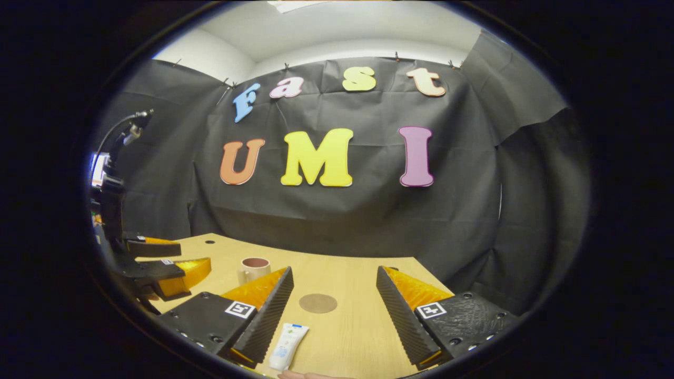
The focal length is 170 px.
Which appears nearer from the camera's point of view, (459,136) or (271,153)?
(459,136)

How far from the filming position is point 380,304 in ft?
1.052

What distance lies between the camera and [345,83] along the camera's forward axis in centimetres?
83.2

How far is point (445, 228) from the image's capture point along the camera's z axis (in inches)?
24.03

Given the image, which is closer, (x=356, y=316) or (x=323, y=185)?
(x=356, y=316)

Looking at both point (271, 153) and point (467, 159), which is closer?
point (467, 159)

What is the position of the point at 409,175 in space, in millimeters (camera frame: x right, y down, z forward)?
(299, -90, 660)

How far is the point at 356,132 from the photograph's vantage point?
77.0 centimetres

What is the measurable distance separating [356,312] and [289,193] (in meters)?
0.642

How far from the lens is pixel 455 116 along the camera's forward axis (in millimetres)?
612

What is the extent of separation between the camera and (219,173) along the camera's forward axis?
0.872 meters

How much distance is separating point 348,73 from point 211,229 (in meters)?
1.440

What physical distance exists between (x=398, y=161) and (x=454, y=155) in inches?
10.93

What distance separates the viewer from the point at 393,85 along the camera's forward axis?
0.759m

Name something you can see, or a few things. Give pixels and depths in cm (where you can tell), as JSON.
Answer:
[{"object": "toothpaste", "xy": [288, 346]}, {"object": "coaster", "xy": [318, 303], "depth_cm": 32.7}]

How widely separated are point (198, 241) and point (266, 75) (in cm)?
146.5

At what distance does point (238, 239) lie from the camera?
0.789 m

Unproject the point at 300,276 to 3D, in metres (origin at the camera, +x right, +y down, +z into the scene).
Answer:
(-0.119, 0.297, 0.468)
